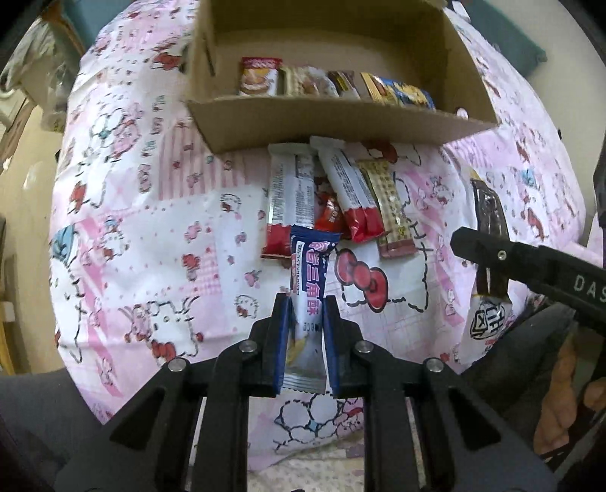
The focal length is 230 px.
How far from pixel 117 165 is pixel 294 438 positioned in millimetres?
299

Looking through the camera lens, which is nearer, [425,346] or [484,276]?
[484,276]

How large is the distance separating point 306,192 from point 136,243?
15.0cm

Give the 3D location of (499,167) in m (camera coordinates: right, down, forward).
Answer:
(0.289, -0.112, 0.243)

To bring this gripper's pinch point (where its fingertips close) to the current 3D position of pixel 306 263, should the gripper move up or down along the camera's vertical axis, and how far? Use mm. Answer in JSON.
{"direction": "up", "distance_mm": 24}

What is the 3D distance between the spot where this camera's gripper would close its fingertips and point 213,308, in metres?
0.08

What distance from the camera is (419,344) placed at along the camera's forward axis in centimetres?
17.6

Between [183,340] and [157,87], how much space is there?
280 mm

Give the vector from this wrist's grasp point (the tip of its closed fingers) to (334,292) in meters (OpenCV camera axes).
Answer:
(0.024, 0.004, 0.049)

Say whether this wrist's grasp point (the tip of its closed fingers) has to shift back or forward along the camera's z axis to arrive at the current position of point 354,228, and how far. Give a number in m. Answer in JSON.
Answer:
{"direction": "forward", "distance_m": 0.041}

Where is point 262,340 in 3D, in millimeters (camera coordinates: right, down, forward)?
(-16, 38, 85)

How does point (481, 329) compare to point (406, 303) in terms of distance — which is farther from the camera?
point (406, 303)

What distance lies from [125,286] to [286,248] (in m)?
0.14

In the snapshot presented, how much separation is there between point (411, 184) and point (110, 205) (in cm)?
29.7

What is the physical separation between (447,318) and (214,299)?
21.0 cm

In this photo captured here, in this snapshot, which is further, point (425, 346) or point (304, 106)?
point (425, 346)

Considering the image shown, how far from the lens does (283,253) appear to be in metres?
0.17

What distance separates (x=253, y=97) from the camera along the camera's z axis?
10.9 cm

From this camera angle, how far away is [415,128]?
177mm

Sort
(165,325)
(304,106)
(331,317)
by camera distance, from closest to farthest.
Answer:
(331,317) → (304,106) → (165,325)

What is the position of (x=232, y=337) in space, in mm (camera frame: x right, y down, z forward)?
(-53, 70, 157)

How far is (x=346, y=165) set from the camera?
0.19 m

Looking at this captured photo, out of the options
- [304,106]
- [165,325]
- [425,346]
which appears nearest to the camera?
[304,106]

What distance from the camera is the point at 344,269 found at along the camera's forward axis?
0.19m

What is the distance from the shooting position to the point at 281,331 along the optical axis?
0.291 feet

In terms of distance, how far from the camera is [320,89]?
201mm

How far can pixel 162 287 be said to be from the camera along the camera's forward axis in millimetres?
159
